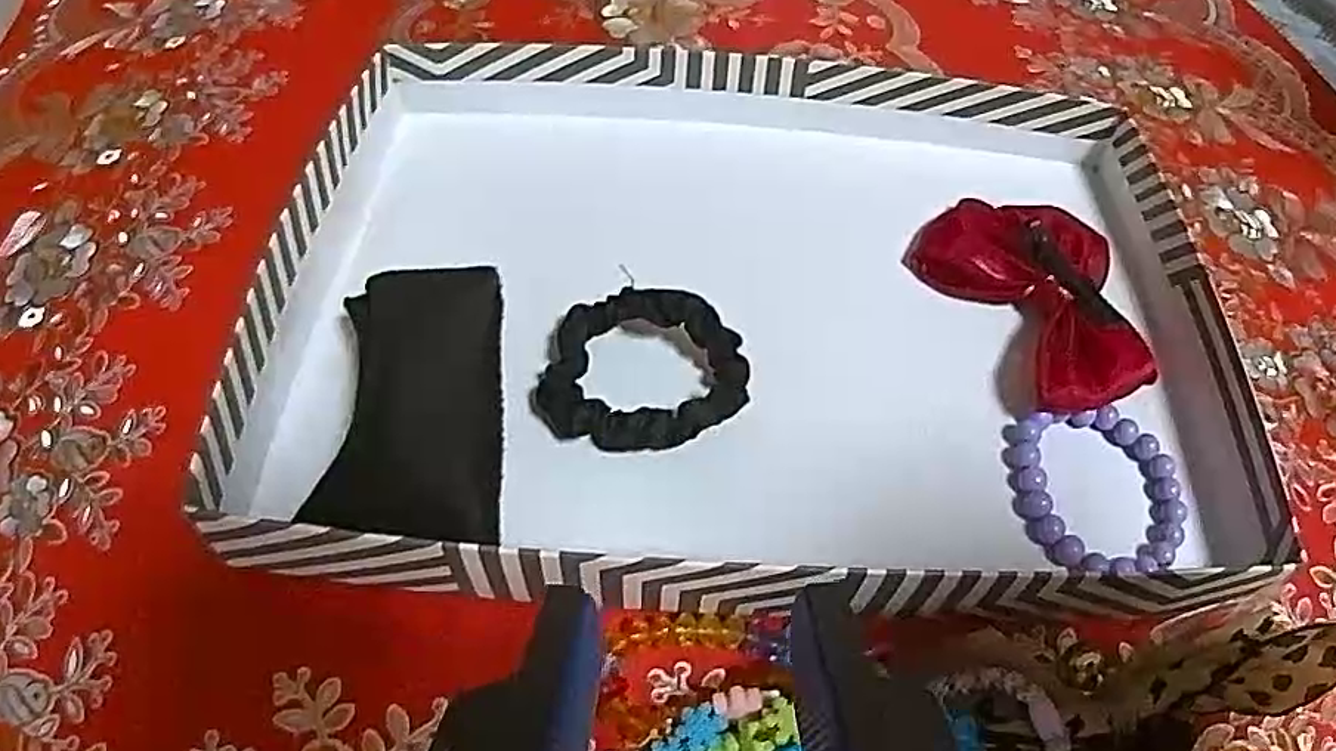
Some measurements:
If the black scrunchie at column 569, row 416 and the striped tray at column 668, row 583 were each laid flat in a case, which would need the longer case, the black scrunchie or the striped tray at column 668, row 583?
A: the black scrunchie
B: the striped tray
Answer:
B
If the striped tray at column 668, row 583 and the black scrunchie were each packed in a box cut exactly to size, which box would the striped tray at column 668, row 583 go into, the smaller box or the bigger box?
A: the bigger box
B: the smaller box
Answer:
A
